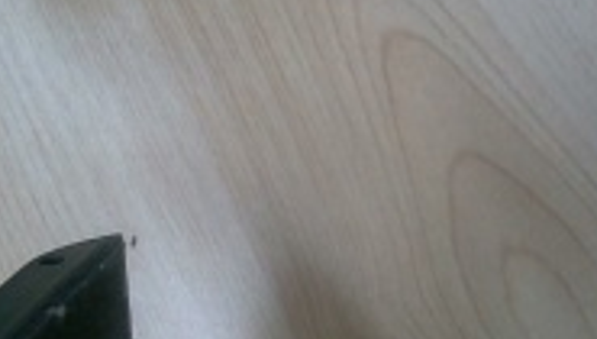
Query: I'm wondering how far the spot at pixel <530, 88> is from the spot at pixel <98, 150>. In inches, please.
Result: 3.6
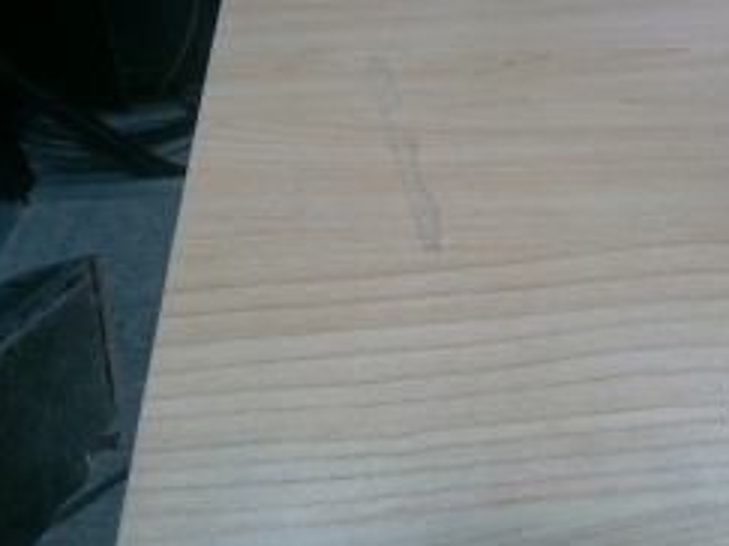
Query: I'm wondering how far the spot at pixel <613, 157> is from the spot at pixel <490, 247>. In inches, please.
Result: 3.0
